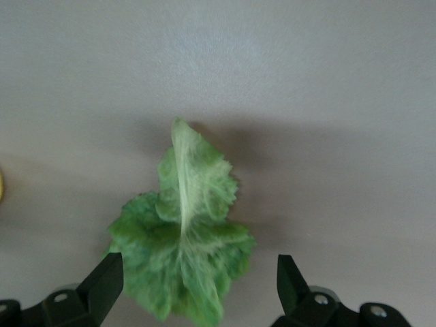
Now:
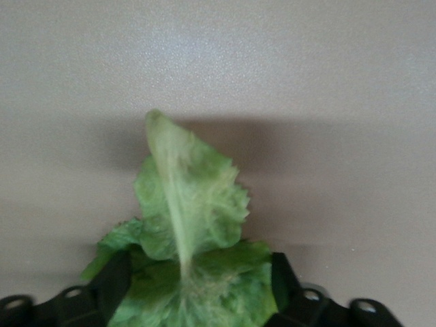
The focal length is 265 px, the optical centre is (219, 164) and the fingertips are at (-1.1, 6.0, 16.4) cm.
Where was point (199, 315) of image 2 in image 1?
[191, 264]
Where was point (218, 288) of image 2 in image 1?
[206, 248]
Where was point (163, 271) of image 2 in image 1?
[167, 232]
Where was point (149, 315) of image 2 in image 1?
[155, 260]
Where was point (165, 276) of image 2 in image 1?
[169, 235]
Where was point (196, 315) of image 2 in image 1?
[188, 264]
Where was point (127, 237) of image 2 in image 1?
[145, 204]
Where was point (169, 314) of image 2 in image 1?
[169, 262]
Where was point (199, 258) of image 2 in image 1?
[195, 223]
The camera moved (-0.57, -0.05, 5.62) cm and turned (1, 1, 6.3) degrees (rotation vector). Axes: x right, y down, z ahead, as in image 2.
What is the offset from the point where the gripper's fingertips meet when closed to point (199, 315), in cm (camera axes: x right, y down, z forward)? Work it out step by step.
In image 1: (191, 264)
Lens distortion: small
Without the rotation = (191, 264) rotated by (-1, -1, -6.3) degrees = (198, 272)
Shift in y = 272 - 315 = -43 px
Pixels from centre = 272 - 164 = 108 px
Depth = (focal length * move down - pixels from centre * move ahead) / shift = (265 * (-0.05) - 108 * 5.62) / (-43) = (-13.25 - 606.96) / (-43) = -620.21 / (-43) = 14.4 cm
Right of the camera = (x - centre x) * depth / focal length = (199 - 219) * 14.4 / 265 = -1.1 cm
Down from the camera = (y - centre y) * depth / focal length = (315 - 164) * 14.4 / 265 = 8.2 cm
From the fingertips = (right, down, depth) - fingertips = (-1.1, 8.2, 14.4) - (-1.1, 6.0, 16.4) = (0.0, 2.2, -2.0) cm
Would the fingertips close on that exact spot? no
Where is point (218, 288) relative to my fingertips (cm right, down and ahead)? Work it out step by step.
In image 1: (206, 248)
Lens distortion: small
Without the rotation = (206, 248) rotated by (-1, -1, -6.3) degrees = (211, 254)
Shift in y = 254 - 288 = -34 px
Pixels from centre = 254 - 164 = 90 px
Depth = (focal length * move down - pixels from centre * move ahead) / shift = (265 * (-0.05) - 90 * 5.62) / (-34) = (-13.25 - 505.8) / (-34) = -519.05 / (-34) = 15.3 cm
Right of the camera = (x - centre x) * depth / focal length = (218 - 219) * 15.3 / 265 = -0.1 cm
Down from the camera = (y - centre y) * depth / focal length = (288 - 164) * 15.3 / 265 = 7.2 cm
From the fingertips = (right, down, depth) - fingertips = (-0.1, 7.2, 15.3) - (-1.1, 6.0, 16.4) = (1.0, 1.2, -1.1) cm
Would the fingertips close on that exact spot? maybe
